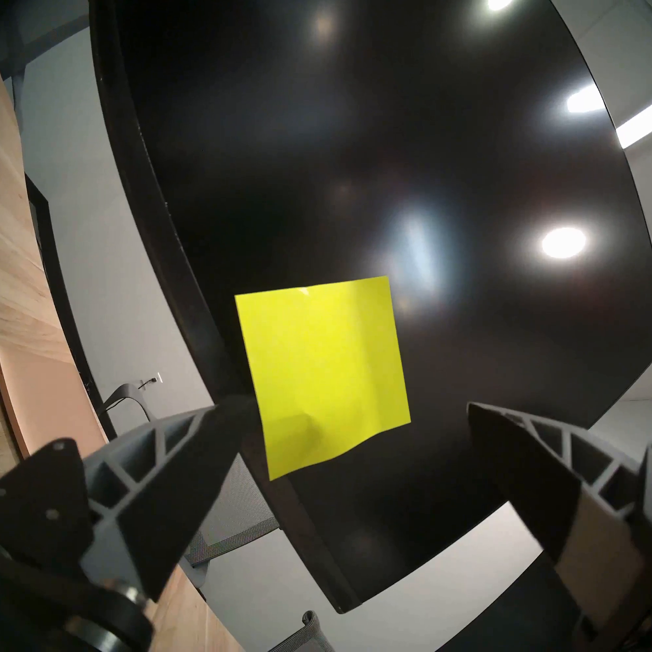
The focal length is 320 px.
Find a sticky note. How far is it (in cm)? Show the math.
Position in the image: (321, 345)
Opposite edges: (311, 286), (343, 452)
Size in the image = √((343 - 311)² + (452 - 286)²) = 169 px
Real size ≈ 7.7 cm
Distance = focal length × real size / size in the image = 320 × 7.7 / 169 = 14.6 cm
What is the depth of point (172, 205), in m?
0.12
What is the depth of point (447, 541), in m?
0.17
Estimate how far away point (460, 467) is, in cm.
17.2
